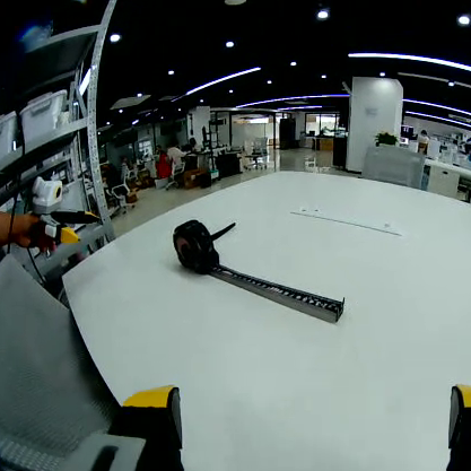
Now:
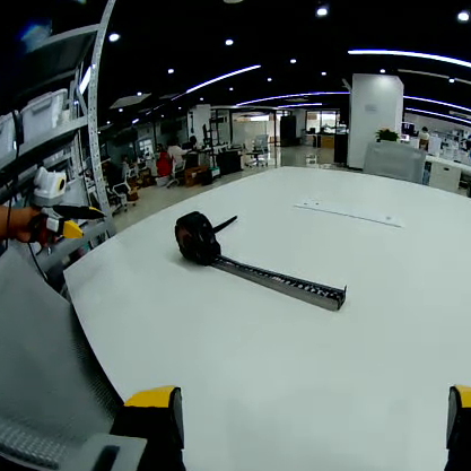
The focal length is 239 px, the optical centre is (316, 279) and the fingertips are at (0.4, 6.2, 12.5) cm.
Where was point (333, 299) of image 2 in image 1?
[331, 310]
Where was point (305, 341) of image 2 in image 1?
[303, 353]
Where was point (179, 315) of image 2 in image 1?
[177, 325]
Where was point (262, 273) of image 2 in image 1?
[260, 284]
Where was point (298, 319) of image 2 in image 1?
[296, 329]
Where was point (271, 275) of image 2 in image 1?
[269, 285]
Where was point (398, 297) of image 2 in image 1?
[396, 308]
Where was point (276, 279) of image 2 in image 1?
[274, 290]
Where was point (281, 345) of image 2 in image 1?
[280, 356]
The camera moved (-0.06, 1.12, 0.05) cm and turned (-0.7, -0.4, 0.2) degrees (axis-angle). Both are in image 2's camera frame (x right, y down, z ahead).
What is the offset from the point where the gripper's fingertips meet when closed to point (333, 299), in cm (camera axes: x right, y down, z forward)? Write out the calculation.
Match in image 1: (331, 310)
Lens distortion: small
With the camera's turn undone = (331, 310) rotated by (0.7, 0.4, -0.2) degrees = (333, 307)
Parallax in y = 307 - 299 = 8 px, too small to triangulate
Depth ≈ 30.1 cm
Right of the camera = (x - centre x) × depth / focal length = (333 - 316) × 30.1 / 239 = 2.1 cm
Down from the camera = (y - centre y) × depth / focal length = (299 - 279) × 30.1 / 239 = 2.5 cm
From the fingertips = (right, down, depth) - fingertips = (2.1, 2.5, 30.1) - (0.4, 6.2, 12.5) = (1.7, -3.7, 17.6) cm
Is that point where the fingertips would close? no
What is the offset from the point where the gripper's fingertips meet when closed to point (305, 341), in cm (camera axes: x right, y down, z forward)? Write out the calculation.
Match in image 1: (303, 353)
Lens distortion: small
With the camera's turn undone = (303, 353) rotated by (0.7, 0.4, -0.2) degrees = (305, 350)
Parallax in y = 350 - 341 = 9 px, too small to triangulate
Depth ≈ 26.0 cm
Right of the camera ≈ -1.2 cm
Down from the camera ≈ 6.9 cm
From the fingertips = (right, down, depth) - fingertips = (-1.2, 6.9, 26.0) - (0.4, 6.2, 12.5) = (-1.6, 0.7, 13.5) cm
Is that point where the fingertips would close? no
